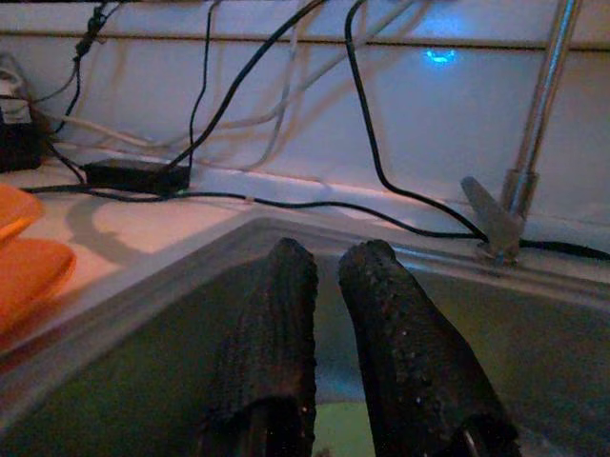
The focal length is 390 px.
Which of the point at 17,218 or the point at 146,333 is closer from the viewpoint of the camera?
the point at 17,218

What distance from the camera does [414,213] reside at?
0.428m

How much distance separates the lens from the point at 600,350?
0.312 metres

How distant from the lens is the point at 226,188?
0.512 metres

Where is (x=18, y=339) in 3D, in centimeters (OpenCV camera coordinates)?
(-16.9, 6.6, 22.4)

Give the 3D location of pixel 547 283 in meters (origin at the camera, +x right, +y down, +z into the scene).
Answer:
(0.215, 0.050, 0.336)

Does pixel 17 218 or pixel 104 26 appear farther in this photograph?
pixel 104 26

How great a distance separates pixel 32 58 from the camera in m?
0.590

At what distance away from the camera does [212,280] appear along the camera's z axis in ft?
1.045

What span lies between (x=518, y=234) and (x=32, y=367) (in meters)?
0.367

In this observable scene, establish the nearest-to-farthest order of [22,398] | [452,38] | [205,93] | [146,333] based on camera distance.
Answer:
1. [22,398]
2. [146,333]
3. [452,38]
4. [205,93]

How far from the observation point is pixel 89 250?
1.122 feet

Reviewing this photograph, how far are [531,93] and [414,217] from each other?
0.164 metres

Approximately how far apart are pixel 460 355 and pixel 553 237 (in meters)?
0.409

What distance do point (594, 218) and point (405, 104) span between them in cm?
22.3

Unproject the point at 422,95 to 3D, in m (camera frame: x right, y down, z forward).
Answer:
(0.123, -0.137, 0.395)

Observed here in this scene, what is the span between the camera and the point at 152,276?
1.006 ft

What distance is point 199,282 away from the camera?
30.9cm

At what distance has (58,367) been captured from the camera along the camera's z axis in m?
0.208

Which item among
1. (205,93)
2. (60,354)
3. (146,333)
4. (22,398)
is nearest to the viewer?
(22,398)

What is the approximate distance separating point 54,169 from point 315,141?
0.418m

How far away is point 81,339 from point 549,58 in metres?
0.405
